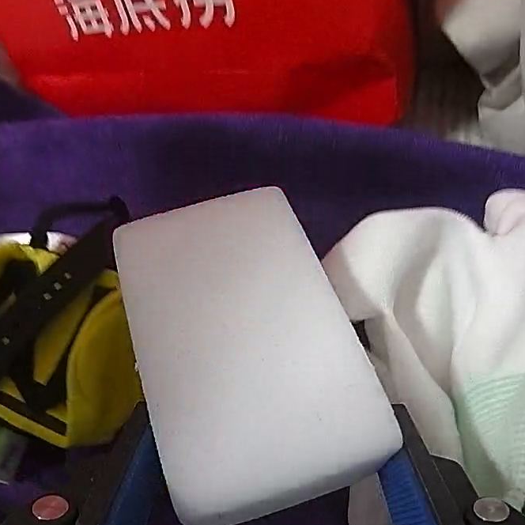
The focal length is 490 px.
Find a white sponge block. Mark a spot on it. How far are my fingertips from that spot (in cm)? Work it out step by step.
Where the fingertips would meet: at (275, 424), depth ≈ 12.9 cm
White sponge block: at (267, 403), depth ≈ 10.1 cm
Forward = object depth − fingertip depth = 10.1 − 12.9 = -2.8 cm
Right of the fingertips ≈ -0.2 cm
Down from the fingertips ≈ -1.3 cm
Distance = √(forward² + right² + down²) = √((-2.8)² + (-0.2)² + (-1.3)²) = 3.1 cm
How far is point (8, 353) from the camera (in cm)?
16.5
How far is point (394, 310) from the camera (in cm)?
12.9
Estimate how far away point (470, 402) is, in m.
0.108
